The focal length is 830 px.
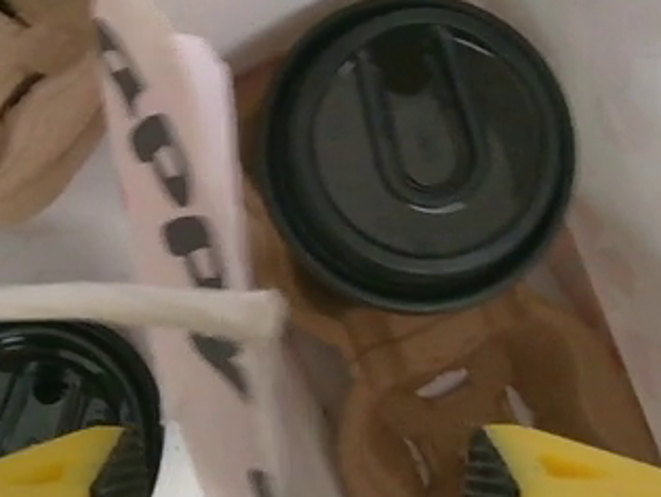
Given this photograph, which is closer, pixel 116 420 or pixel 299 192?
pixel 299 192

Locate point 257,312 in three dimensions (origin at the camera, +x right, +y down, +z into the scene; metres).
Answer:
(-0.007, 0.006, 0.082)

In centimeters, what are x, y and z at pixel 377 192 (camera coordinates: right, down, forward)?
(1.2, -1.5, 21.5)

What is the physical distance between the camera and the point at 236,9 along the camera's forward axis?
0.653ft

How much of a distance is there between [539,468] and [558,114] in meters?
0.16

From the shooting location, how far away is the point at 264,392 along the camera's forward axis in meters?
0.10

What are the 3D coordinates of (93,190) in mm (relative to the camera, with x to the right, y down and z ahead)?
(-97, -24, 333)

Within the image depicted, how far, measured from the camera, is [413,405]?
0.33 meters

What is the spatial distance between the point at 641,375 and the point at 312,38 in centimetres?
17.1

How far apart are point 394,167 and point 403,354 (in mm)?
115

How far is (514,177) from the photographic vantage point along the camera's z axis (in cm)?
21.9

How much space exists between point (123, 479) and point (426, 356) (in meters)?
0.24

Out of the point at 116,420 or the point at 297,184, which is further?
the point at 116,420

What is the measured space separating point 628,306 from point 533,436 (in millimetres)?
214

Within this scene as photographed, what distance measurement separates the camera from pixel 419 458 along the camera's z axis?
0.34 m

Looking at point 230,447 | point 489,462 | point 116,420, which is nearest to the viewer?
point 489,462

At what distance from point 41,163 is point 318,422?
0.485 feet

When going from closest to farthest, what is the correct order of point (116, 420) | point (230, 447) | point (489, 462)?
point (489, 462) → point (230, 447) → point (116, 420)

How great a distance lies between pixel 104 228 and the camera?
333mm

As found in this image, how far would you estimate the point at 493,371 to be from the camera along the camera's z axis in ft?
1.09

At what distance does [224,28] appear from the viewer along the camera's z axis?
0.687 ft

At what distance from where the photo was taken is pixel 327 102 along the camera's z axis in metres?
0.21

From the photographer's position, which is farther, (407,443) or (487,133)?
(407,443)
